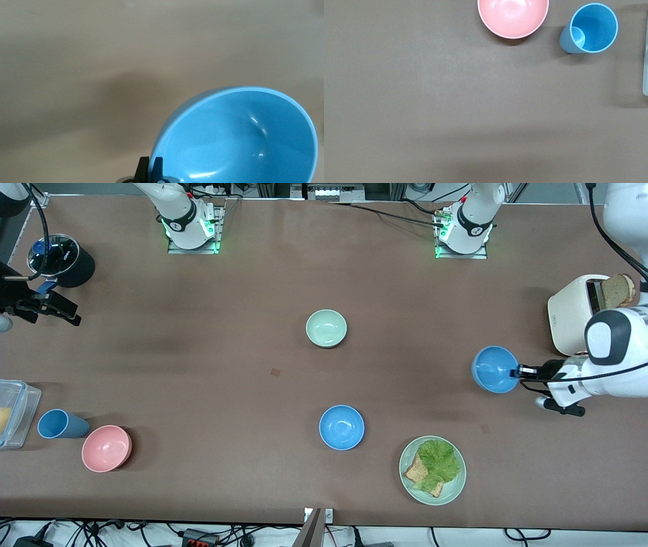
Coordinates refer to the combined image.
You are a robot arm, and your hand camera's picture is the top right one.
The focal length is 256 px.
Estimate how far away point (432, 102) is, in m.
0.553
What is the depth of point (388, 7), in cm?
53.3
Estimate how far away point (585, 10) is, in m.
0.447
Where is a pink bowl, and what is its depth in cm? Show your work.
Location: (512, 2)
Endpoints: (477, 1), (548, 1)
Size in the image = 548 - 477 = 71 px
Actual size ≈ 13.6 cm
Distance from the camera = focal length × actual size / size in the image = 256 × 13.6 / 71 = 49.0 cm
